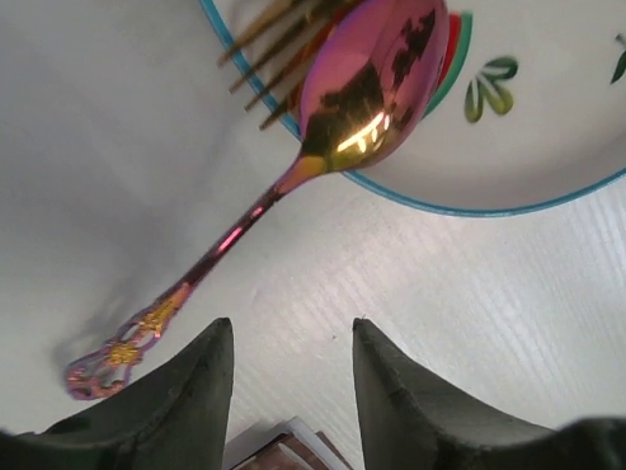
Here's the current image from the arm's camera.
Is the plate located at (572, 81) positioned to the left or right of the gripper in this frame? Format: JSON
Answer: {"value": "right"}
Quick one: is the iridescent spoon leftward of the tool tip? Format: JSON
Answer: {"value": false}
